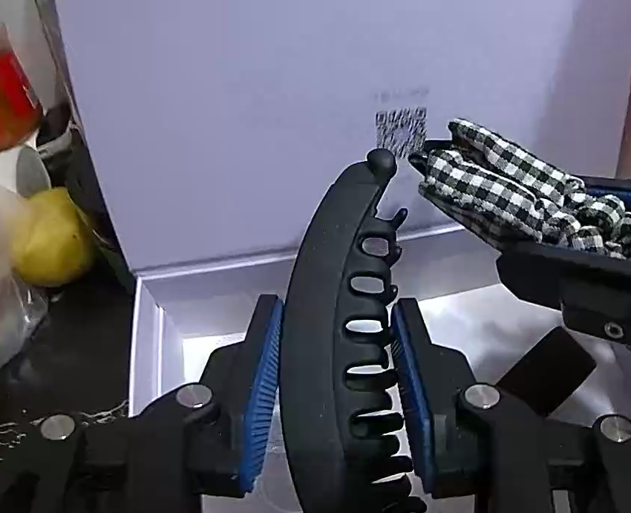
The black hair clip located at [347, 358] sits 109 mm from the camera.
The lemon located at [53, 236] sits 215 mm from the camera.
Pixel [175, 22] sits 125 mm from the camera.
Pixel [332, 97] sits 146 mm from the camera.
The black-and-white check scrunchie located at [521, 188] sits 112 mm from the camera.
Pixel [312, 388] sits 105 mm from the camera.
